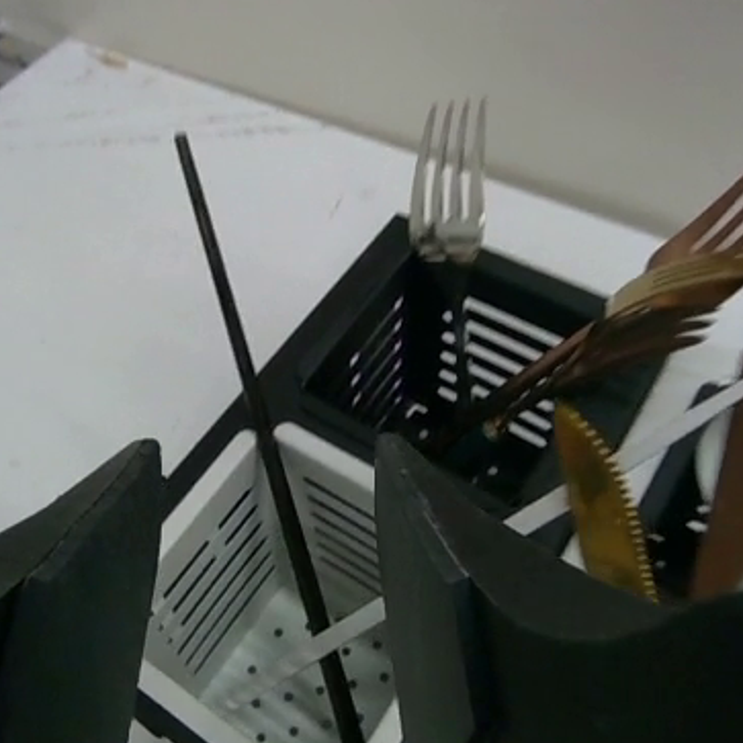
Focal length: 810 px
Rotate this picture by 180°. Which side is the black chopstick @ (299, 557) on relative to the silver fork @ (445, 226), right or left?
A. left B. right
B

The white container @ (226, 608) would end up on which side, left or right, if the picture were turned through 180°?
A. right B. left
A

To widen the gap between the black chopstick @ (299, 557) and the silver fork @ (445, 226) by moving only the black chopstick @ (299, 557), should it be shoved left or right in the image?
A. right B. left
B

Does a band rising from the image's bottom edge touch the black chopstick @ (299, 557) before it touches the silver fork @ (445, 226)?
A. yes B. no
A

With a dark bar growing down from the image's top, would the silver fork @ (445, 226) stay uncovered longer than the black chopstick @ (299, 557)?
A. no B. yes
A

